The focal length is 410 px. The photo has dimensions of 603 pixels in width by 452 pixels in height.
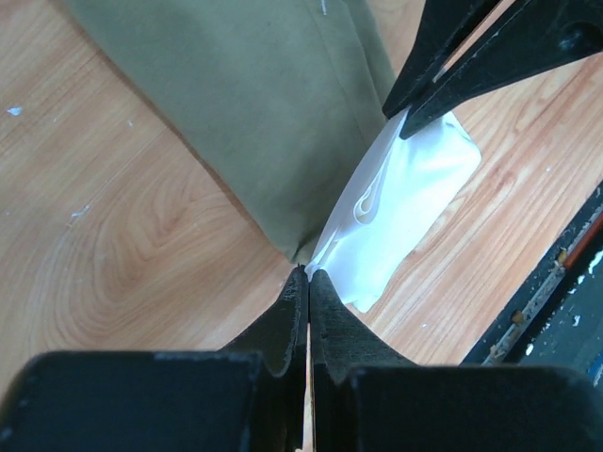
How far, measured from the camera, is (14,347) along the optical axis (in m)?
0.153

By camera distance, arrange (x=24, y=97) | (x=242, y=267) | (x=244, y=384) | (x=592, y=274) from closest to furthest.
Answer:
(x=244, y=384)
(x=24, y=97)
(x=242, y=267)
(x=592, y=274)

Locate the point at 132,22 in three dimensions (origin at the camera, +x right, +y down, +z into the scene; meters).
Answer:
(-0.062, -0.075, 0.152)

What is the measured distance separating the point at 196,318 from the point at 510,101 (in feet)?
0.646

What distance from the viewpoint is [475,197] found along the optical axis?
21.9 centimetres

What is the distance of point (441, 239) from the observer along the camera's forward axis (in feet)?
0.705

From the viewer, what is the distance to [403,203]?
154 mm

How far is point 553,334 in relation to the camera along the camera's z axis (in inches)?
10.12

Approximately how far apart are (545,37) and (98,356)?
0.099 m

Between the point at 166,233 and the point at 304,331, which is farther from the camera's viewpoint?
the point at 166,233

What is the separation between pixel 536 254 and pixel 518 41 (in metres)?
0.187

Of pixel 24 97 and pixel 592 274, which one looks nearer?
pixel 24 97

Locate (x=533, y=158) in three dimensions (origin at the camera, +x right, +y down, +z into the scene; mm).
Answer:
(134, -39, 230)

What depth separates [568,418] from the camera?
3.0 centimetres

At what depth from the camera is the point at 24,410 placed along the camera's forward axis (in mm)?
32

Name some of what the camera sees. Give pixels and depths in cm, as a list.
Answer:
- green underwear (265, 113): 17.3 cm

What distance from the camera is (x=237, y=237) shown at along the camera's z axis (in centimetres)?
17.7

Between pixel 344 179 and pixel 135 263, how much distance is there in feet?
0.320
